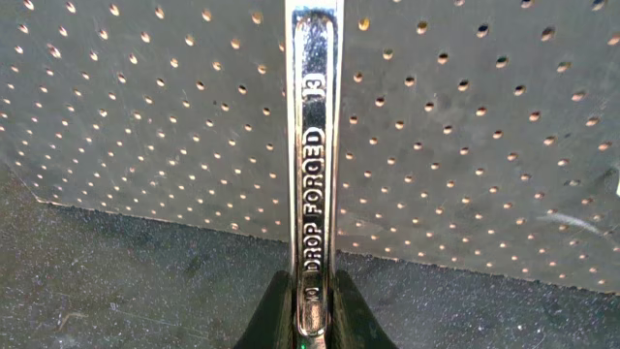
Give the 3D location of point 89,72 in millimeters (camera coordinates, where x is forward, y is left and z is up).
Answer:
(195, 134, 65)

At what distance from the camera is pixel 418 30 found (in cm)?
14.3

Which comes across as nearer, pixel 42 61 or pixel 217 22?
pixel 217 22

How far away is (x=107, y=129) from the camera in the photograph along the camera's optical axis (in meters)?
0.23

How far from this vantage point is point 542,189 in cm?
18.6

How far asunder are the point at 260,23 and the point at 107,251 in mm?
242

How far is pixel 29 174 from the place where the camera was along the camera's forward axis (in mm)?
287

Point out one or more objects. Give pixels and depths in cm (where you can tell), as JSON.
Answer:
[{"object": "wrench", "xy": [314, 145]}, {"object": "pegboard", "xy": [484, 145], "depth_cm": 17.4}]

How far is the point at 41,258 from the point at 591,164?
1.343 feet

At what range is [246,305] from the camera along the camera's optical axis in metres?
0.24

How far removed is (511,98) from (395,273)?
15.7 centimetres

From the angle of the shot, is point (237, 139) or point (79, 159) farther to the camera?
point (79, 159)

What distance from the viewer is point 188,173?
0.786 feet

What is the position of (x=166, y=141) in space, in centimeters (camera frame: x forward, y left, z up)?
(22.1, 9.7, 2.4)

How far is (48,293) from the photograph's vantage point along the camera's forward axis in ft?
0.83

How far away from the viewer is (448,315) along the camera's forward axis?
232 mm
